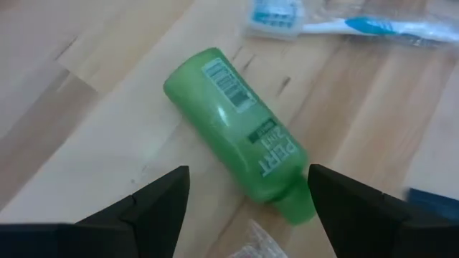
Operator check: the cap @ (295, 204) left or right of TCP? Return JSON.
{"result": "right"}
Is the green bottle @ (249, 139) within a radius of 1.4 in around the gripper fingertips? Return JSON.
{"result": true}
